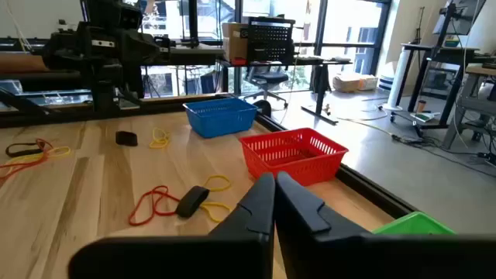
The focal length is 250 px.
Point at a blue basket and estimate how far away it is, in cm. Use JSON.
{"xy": [219, 117], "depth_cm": 55.6}
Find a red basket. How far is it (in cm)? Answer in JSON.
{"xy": [297, 152], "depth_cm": 49.5}
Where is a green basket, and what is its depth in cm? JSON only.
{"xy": [417, 223], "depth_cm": 26.1}
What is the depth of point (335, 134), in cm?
287.9
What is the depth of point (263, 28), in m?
2.039
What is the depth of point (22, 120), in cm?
58.4
